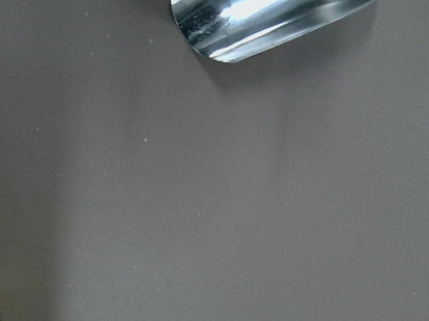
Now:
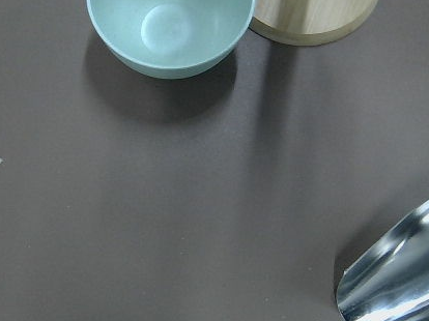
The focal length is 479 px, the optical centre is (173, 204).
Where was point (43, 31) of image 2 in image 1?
out of view
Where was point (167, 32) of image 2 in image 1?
out of view
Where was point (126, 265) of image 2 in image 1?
out of view
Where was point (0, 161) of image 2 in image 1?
out of view
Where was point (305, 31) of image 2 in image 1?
out of view
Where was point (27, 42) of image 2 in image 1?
out of view
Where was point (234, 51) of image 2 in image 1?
out of view
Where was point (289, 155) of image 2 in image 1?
out of view
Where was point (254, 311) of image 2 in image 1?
[70, 27]
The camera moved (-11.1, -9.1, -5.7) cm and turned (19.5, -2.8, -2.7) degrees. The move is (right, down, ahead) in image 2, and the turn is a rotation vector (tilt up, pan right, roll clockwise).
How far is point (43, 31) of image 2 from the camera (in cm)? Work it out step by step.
In image 1: out of view, so can't triangulate
Estimated depth ≈ 43.4 cm
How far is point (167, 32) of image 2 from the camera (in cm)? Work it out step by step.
In image 1: out of view, so can't triangulate
Estimated depth ≈ 42.2 cm
